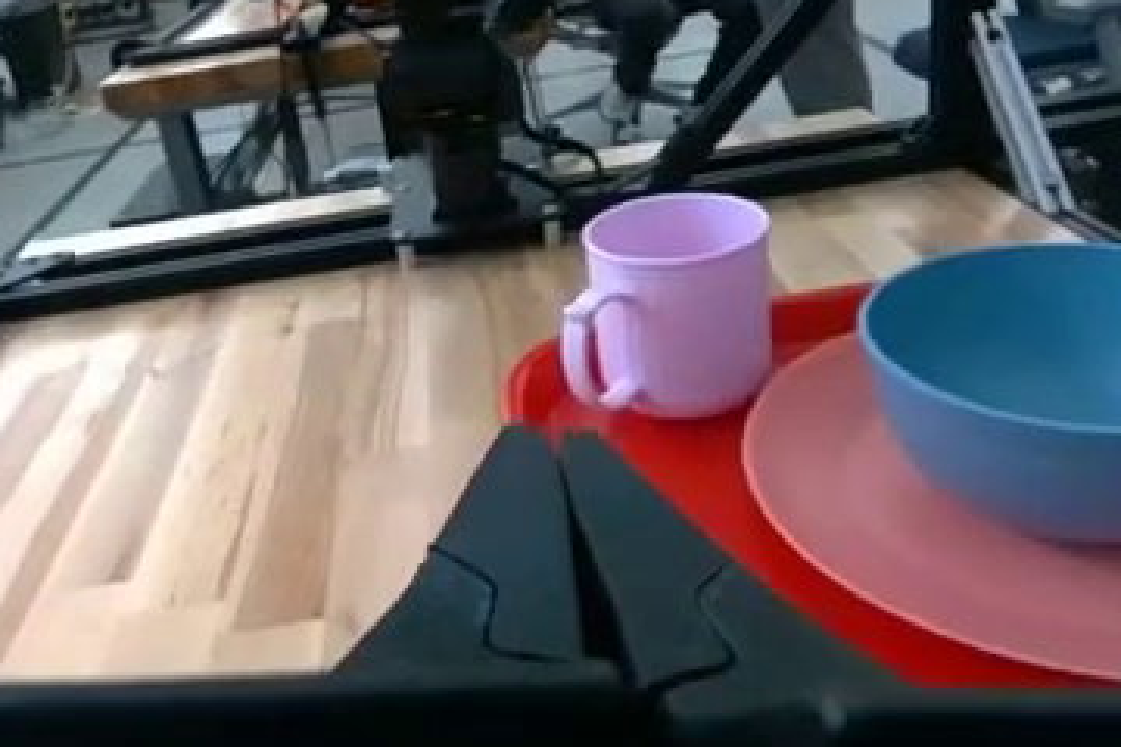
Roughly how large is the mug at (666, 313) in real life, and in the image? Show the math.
Physical size ≈ 11.4 cm
Edges: (666, 194), (666, 418)
Size in the image = 418 - 194 = 224 px
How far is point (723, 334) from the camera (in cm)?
45.7
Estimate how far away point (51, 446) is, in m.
0.56
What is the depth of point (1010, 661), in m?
0.33
